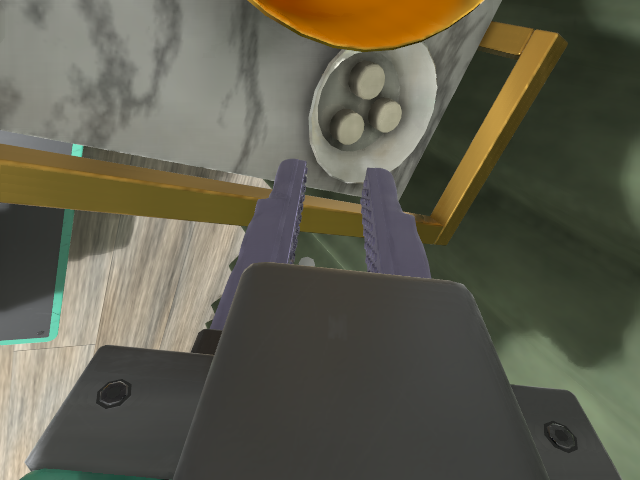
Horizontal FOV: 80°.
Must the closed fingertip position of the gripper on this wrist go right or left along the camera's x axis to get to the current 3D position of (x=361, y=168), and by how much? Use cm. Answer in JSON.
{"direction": "right", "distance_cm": 2.4}

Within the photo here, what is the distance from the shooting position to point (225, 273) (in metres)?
1.163

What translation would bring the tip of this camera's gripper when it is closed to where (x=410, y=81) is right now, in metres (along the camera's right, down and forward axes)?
(0.056, -0.083, 0.096)

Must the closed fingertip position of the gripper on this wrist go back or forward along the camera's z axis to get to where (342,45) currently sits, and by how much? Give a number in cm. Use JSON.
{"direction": "back", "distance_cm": 2.1}

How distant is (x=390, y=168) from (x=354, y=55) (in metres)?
0.081

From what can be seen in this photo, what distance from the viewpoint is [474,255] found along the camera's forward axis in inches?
20.35

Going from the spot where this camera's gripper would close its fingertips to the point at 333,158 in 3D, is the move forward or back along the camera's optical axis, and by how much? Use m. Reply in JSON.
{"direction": "forward", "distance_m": 0.097}

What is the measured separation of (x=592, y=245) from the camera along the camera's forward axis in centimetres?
44.1

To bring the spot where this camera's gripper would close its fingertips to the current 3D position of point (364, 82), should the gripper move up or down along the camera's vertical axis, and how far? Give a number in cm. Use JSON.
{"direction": "up", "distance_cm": 7.2}

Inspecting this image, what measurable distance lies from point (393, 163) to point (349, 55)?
8.2 cm

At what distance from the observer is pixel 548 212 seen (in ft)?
1.515

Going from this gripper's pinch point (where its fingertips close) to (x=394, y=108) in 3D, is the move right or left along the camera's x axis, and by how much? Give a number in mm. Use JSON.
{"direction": "right", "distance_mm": 44}

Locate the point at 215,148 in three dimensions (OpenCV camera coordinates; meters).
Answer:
(-0.063, -0.055, 0.230)

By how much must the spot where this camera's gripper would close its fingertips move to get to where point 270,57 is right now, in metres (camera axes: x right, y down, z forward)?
(-0.035, -0.078, 0.050)

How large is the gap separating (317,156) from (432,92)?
9.4 cm

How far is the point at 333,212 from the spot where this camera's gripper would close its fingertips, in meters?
0.067

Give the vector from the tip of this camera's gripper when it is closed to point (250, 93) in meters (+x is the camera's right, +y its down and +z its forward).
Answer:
(-0.047, -0.060, 0.056)

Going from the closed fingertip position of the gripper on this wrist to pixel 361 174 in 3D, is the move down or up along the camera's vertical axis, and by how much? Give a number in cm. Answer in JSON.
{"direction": "up", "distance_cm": 2.2}

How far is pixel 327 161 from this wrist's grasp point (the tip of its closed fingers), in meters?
0.092

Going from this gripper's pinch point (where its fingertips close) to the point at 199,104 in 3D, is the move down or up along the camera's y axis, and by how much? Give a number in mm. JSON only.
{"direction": "up", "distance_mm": 50}
